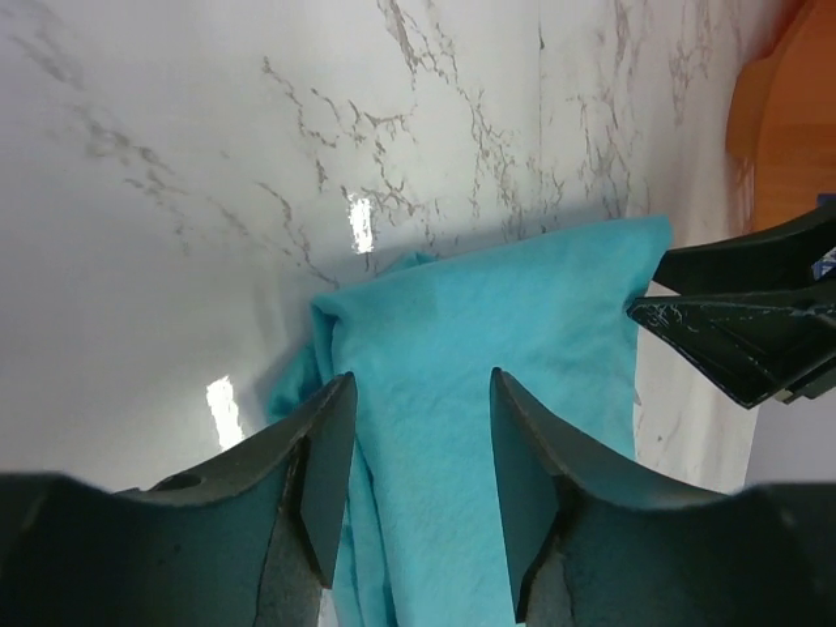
Euclidean distance to the teal cloth located at <532, 307> from fingertips:
8.8 centimeters
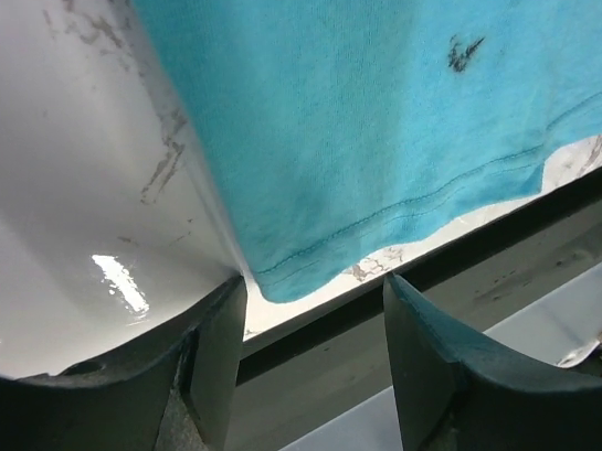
Euclidean distance to the teal cloth located at <368, 103> from fingertips:
6.5 centimeters
